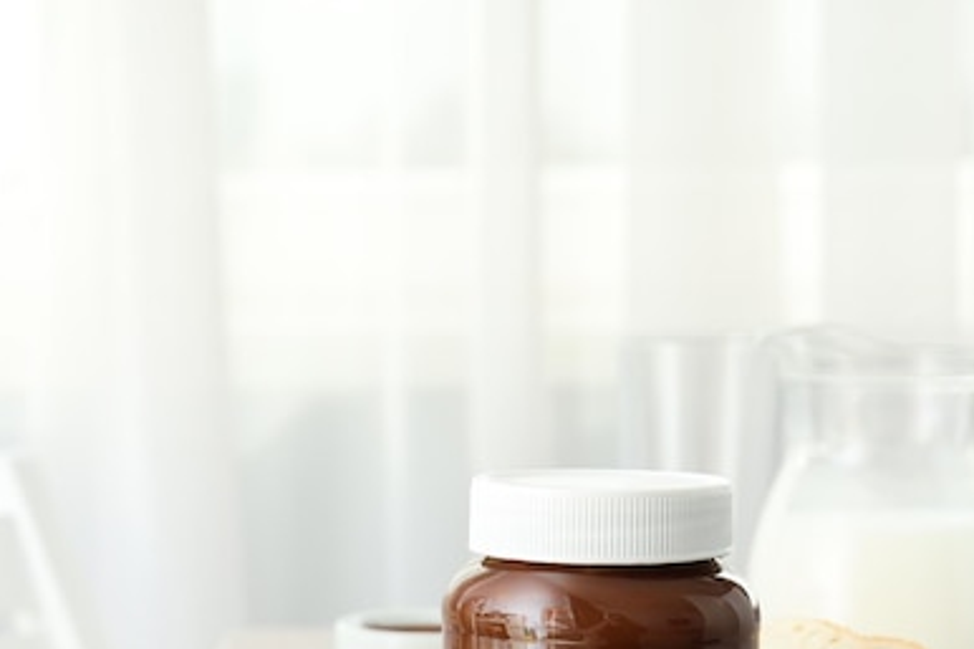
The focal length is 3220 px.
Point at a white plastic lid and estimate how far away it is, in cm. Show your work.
Pixel: (601, 516)
Edges: (470, 516), (730, 518)
Span in the image = sqrt((730 - 470)^2 + (518 - 516)^2) = 260 px
Physical span ≈ 7.9 cm
Distance from the camera = focal length * physical span / span in the image = 3220 * 7.9 / 260 = 97.8 cm
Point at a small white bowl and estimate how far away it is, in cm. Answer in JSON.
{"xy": [392, 647], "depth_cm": 129.5}
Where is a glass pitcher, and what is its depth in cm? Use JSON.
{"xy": [897, 496], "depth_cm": 124.5}
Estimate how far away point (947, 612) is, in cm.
125.7
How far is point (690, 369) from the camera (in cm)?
129.0
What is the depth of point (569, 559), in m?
0.98
